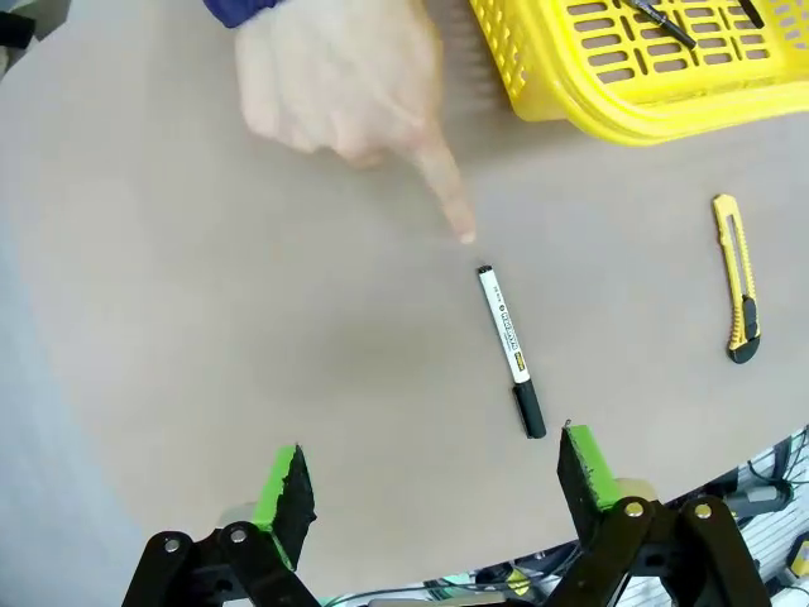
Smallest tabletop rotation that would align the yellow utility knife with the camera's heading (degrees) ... 20
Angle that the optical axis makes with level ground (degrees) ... 78
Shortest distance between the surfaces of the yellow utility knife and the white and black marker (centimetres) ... 17
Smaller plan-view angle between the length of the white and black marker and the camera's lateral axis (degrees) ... 69
